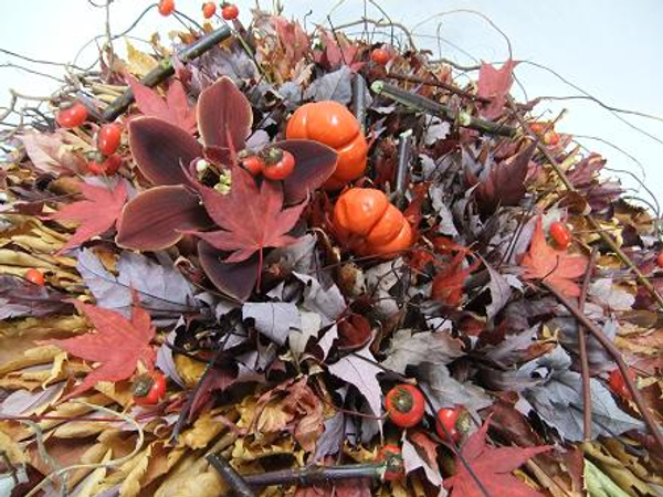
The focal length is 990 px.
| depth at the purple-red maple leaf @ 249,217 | 43.6 centimetres |
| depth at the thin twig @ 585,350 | 44.9 centimetres |
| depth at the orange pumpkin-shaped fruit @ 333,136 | 46.7 centimetres |
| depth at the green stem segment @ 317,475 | 41.0 centimetres |
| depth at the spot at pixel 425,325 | 45.9 centimetres |
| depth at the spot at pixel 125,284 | 44.5 centimetres |
